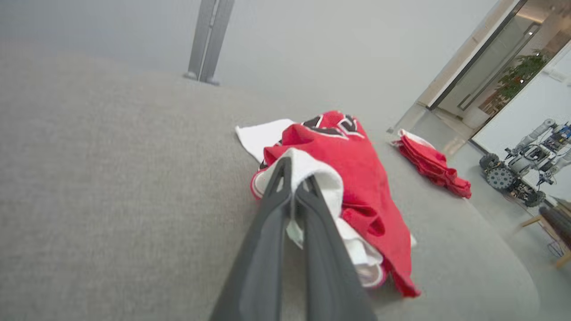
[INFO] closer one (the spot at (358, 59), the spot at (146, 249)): the spot at (146, 249)
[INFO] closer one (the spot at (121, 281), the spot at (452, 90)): the spot at (121, 281)
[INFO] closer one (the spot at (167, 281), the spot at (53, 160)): the spot at (167, 281)
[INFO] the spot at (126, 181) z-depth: 17.7 centimetres
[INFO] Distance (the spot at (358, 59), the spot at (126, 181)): 85.2 centimetres
